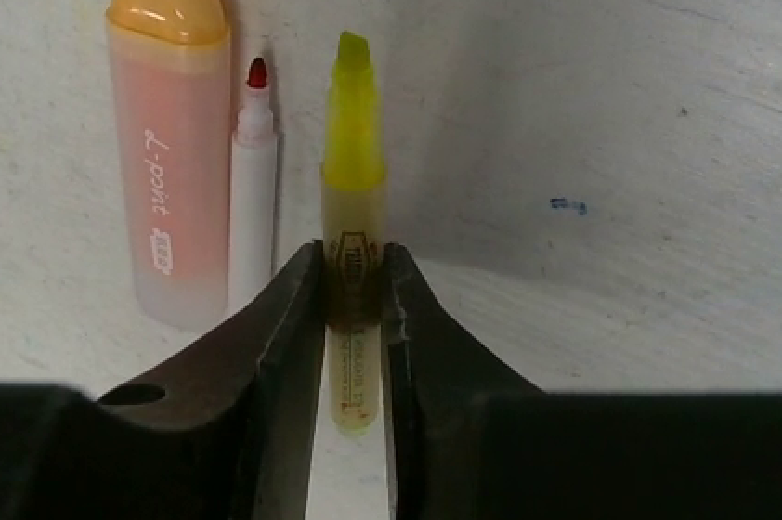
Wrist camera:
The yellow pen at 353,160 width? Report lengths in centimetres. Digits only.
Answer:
1.0
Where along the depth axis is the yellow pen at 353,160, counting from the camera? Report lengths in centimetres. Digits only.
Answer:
12.3
